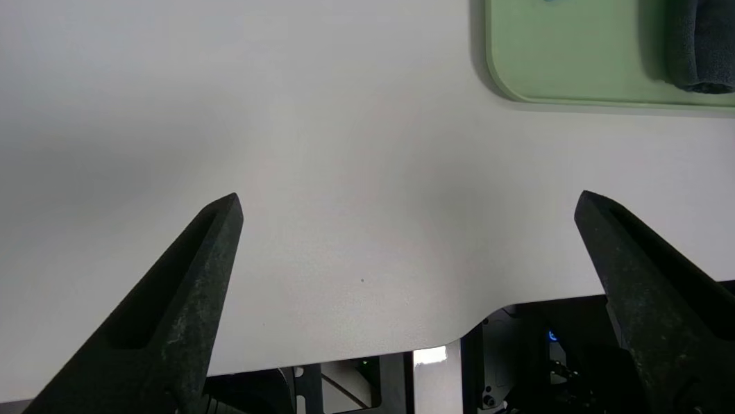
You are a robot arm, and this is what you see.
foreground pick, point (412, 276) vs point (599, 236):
Point (599, 236).
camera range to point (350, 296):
29.1 cm.
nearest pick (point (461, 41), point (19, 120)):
Point (19, 120).
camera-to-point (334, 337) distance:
28.9 cm.
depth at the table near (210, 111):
26.7 cm.
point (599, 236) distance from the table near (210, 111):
22.7 cm.
